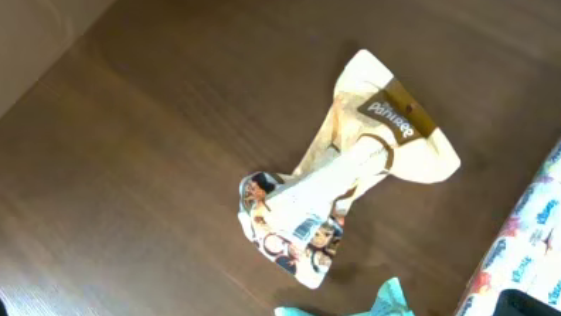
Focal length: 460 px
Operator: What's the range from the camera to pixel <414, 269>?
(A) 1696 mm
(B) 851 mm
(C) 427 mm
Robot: (C) 427 mm
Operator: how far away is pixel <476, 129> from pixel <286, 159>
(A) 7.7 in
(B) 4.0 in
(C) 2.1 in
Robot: (A) 7.7 in
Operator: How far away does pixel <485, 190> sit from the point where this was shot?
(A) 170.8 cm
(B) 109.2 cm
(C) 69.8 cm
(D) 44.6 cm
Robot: (D) 44.6 cm
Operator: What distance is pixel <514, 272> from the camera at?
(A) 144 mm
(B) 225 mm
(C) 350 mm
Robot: (C) 350 mm
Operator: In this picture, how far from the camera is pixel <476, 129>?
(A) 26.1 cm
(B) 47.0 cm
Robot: (B) 47.0 cm
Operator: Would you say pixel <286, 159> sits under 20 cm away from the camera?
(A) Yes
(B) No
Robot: (B) No
